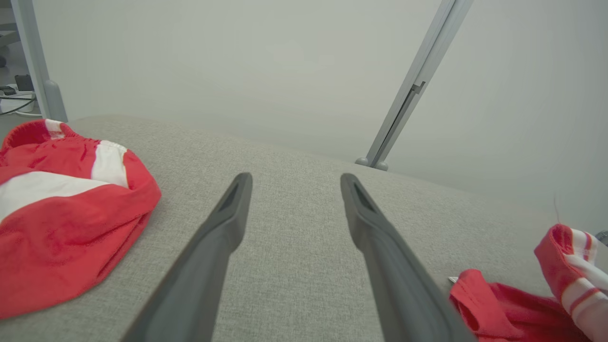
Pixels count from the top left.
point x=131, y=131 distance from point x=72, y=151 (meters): 0.16
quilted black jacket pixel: No quilted black jacket in view.
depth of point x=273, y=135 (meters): 0.72
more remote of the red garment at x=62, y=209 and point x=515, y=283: point x=515, y=283
